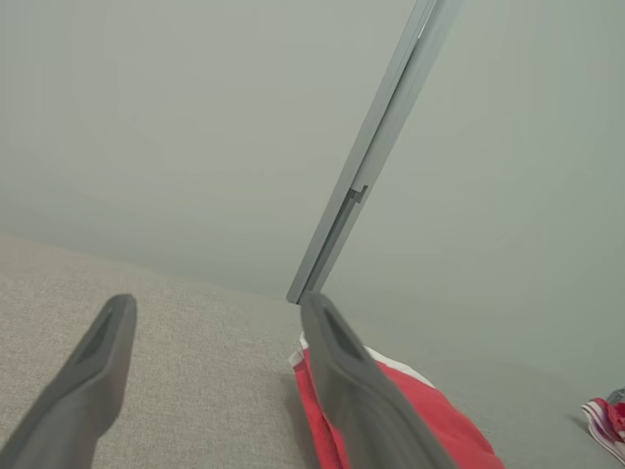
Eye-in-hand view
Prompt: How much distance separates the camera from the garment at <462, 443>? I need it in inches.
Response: 11.9 in

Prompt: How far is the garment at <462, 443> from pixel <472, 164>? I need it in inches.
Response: 26.2 in

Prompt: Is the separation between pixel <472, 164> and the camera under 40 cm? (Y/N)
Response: N

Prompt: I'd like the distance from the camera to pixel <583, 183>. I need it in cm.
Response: 95.6 cm

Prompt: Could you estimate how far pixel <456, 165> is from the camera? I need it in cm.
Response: 86.8 cm

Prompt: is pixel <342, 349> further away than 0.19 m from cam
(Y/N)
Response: N

